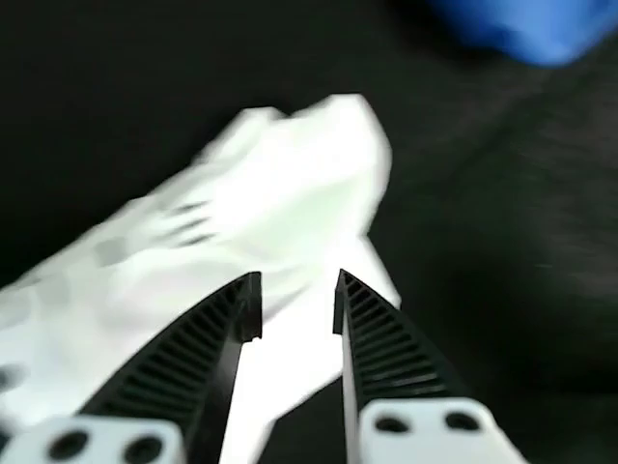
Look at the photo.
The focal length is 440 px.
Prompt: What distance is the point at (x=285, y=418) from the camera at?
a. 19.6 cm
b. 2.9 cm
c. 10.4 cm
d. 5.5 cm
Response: a.

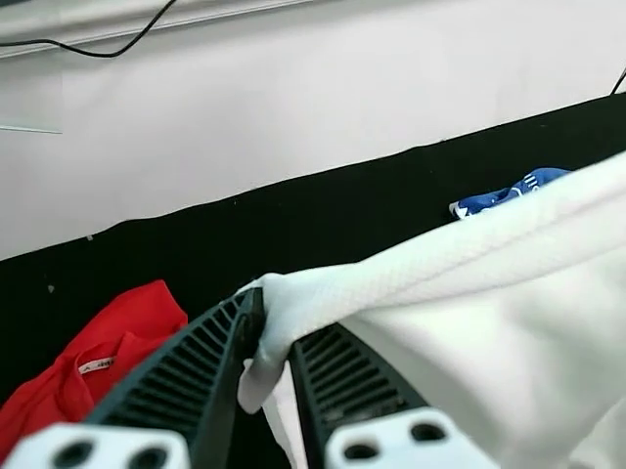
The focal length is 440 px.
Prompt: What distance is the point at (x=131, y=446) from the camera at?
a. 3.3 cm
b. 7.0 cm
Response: b.

